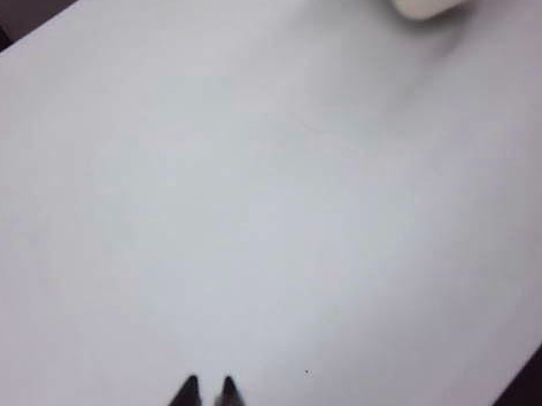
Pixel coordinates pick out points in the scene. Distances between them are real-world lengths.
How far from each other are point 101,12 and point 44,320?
0.856ft

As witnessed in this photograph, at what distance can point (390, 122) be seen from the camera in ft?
1.298

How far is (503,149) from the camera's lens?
38.4 centimetres

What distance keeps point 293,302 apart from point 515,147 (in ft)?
0.648

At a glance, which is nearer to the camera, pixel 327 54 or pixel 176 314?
pixel 176 314

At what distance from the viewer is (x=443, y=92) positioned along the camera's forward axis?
403 millimetres

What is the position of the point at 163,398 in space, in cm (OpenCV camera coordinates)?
(-6.8, 12.4, 33.3)

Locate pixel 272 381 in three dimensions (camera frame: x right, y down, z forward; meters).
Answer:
(0.001, 0.113, 0.335)

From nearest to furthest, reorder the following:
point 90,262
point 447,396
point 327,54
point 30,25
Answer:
point 447,396
point 90,262
point 327,54
point 30,25

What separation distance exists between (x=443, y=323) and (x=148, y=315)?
0.636 ft

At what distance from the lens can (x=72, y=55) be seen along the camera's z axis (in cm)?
42.9

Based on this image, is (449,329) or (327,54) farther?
(327,54)

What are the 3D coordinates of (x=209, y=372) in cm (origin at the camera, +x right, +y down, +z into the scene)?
(-4.0, 10.9, 33.8)

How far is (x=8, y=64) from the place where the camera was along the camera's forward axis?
1.403ft

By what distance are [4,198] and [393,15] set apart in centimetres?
34.0

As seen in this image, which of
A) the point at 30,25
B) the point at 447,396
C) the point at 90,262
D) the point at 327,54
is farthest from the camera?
the point at 30,25

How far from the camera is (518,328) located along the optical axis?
34.0 centimetres

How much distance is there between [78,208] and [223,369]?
0.158 metres

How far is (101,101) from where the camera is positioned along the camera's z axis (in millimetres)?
413

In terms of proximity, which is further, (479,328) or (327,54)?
(327,54)

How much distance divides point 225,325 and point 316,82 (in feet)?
0.655

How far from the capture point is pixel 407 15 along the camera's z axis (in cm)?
39.3

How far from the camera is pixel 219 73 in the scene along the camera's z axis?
418 millimetres
